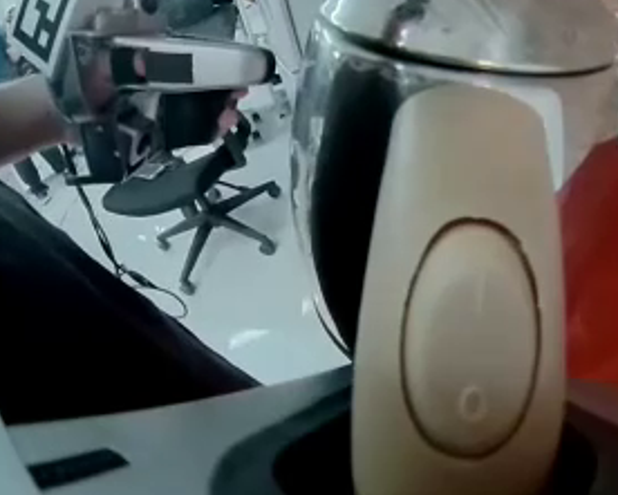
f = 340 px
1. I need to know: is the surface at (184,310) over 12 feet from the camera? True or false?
false
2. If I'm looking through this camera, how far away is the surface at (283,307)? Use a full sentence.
Relative to the camera, the surface at (283,307) sits at a depth of 4 feet.
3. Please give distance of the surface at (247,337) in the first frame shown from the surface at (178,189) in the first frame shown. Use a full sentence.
Going straight from the surface at (247,337) in the first frame shown to the surface at (178,189) in the first frame shown covers 2 feet.
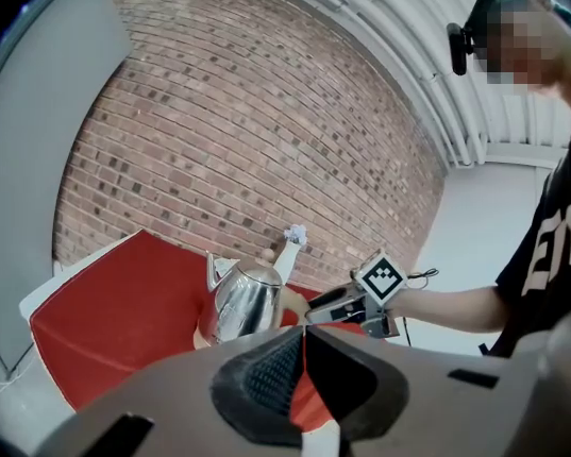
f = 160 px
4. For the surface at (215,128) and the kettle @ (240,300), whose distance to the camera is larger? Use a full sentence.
Checking the surface at (215,128) against the kettle @ (240,300), the farther from the camera turns out to be the surface at (215,128).
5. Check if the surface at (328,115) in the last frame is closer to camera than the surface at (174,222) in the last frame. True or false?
false
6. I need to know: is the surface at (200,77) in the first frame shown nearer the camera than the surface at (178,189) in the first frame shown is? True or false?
true
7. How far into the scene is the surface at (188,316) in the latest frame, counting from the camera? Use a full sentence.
The estimated depth of the surface at (188,316) in the latest frame from the camera is 1 foot.
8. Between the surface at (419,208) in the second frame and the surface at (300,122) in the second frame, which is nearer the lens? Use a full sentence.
Of the surface at (300,122) in the second frame and the surface at (419,208) in the second frame, the lower depth value goes to the surface at (300,122) in the second frame.
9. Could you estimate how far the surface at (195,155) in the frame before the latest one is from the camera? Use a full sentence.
From the lens, the surface at (195,155) in the frame before the latest one is about 5 feet away.
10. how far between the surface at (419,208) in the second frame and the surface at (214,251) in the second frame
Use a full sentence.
Going straight from the surface at (419,208) in the second frame to the surface at (214,251) in the second frame covers 6 feet.
